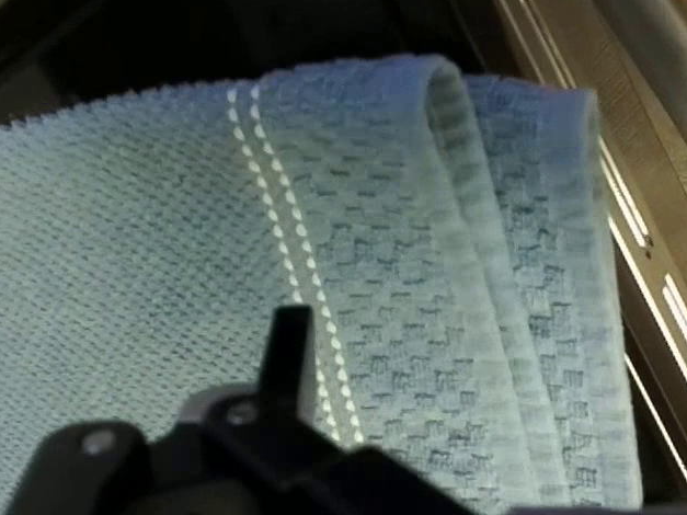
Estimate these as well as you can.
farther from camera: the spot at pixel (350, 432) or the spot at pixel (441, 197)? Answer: the spot at pixel (350, 432)
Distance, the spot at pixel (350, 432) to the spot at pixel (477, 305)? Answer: about 7.0 cm
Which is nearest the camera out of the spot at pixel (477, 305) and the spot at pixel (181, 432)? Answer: the spot at pixel (181, 432)
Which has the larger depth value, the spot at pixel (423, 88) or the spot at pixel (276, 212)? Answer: the spot at pixel (276, 212)
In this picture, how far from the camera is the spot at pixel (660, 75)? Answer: about 27.0 cm
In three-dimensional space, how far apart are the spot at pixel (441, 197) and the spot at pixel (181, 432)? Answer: about 11.1 cm
